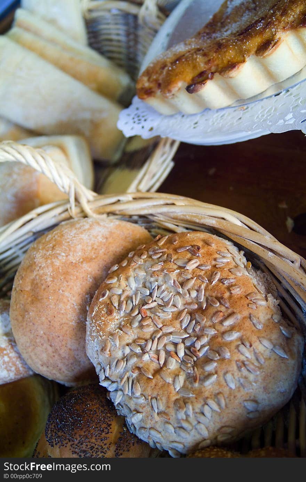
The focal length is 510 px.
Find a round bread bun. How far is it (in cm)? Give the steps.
Position in the image: (66, 293)
Opposite edges: (34, 370), (95, 220)
Size in pixels = √((95 - 34)² + (370 - 220)²) = 162 px
True size ≈ 9.6 cm
Depth = focal length × true size / size in pixels = 510 × 9.6 / 162 = 30.2 cm
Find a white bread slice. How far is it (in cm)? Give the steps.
Position in the image: (75, 64)
Opposite edges: (9, 31), (125, 88)
Size in pixels = √((125 - 9)² + (88 - 31)²) = 129 px
True size ≈ 10.8 cm
Depth = focal length × true size / size in pixels = 510 × 10.8 / 129 = 42.7 cm
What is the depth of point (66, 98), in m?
0.40
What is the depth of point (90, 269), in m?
0.30
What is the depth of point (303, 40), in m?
0.28
